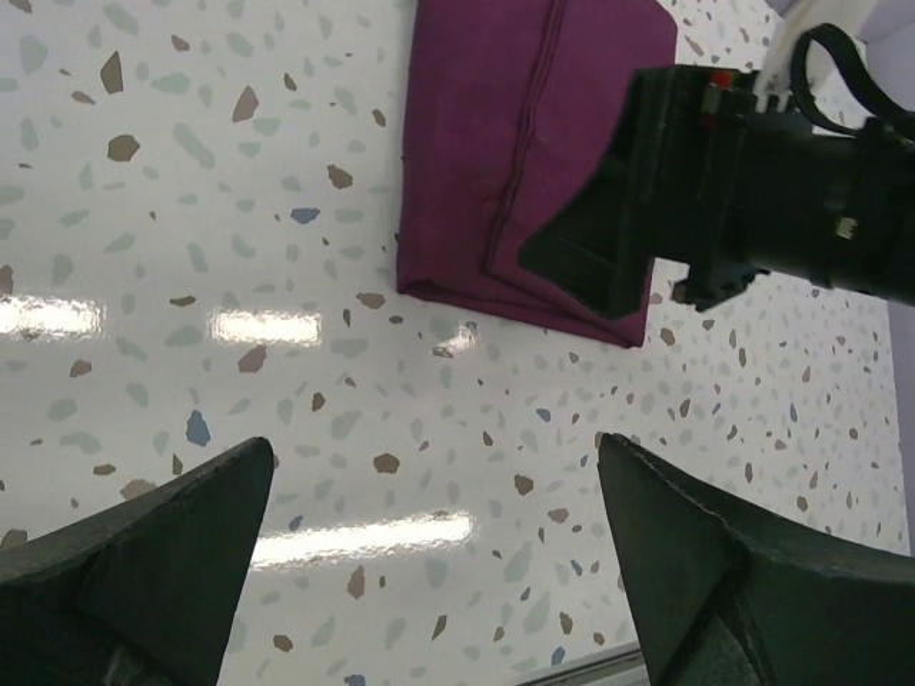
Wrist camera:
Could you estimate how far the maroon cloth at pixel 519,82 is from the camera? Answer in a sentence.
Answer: The maroon cloth at pixel 519,82 is at a depth of 43.8 cm.
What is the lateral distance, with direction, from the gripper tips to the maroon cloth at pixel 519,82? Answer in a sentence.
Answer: Relative to the jaws, the side-to-side position of the maroon cloth at pixel 519,82 is 5.2 cm right.
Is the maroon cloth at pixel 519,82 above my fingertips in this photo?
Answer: Yes.
